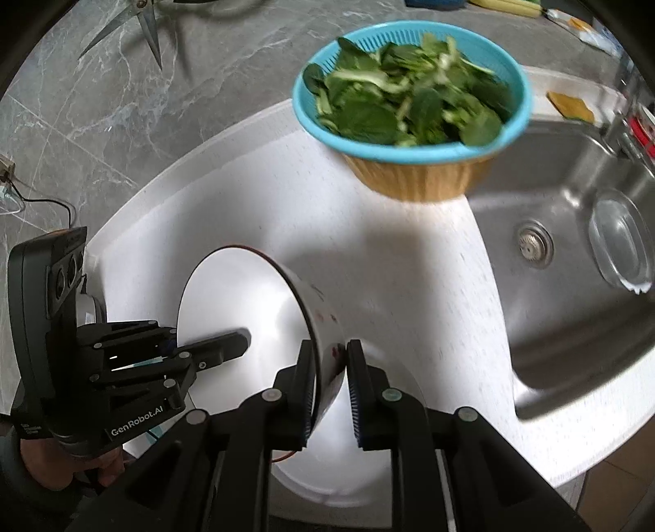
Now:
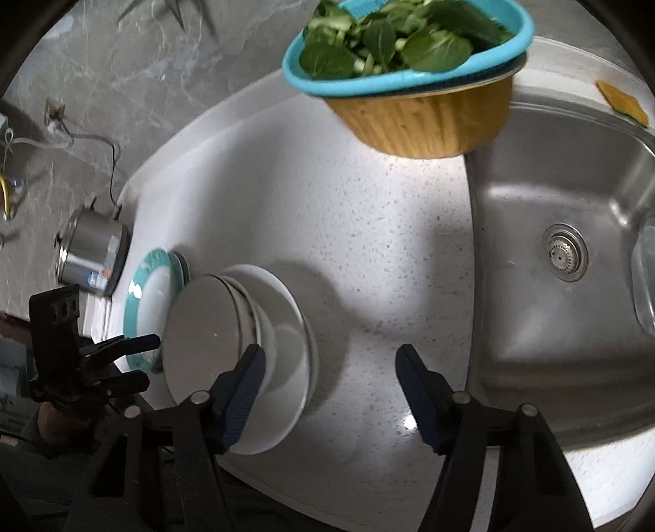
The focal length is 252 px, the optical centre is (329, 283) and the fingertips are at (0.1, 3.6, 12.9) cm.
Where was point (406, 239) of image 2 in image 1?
[442, 279]
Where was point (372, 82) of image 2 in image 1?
[423, 152]
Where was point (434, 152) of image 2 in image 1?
[446, 197]
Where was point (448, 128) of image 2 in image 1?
[464, 179]
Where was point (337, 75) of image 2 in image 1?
[374, 134]
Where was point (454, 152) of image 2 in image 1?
[459, 194]
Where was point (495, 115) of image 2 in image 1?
[495, 161]
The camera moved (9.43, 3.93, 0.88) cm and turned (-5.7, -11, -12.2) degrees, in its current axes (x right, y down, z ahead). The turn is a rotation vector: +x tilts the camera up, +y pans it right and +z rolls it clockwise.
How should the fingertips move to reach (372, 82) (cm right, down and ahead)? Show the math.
In image 1: (423, 152)
Lens distortion: too large to triangulate
Depth ≈ 12.0 cm
Right of the camera ≈ 2.7 cm
Down from the camera ≈ -12.9 cm
From the fingertips = (right, down, depth) - fingertips = (2.7, -12.9, 12.0) - (0.1, 3.6, 12.9) = (2.6, -16.5, -0.9) cm
Is that point where the fingertips would close? no
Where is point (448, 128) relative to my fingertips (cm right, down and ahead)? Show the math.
In image 1: (464, 179)
Lens distortion: too large to triangulate
Depth ≈ 15.9 cm
Right of the camera ≈ 9.7 cm
Down from the camera ≈ -12.7 cm
From the fingertips = (right, down, depth) - fingertips = (9.7, -12.7, 15.9) - (0.1, 3.6, 12.9) = (9.6, -16.3, 3.0) cm
Is that point where the fingertips would close? no
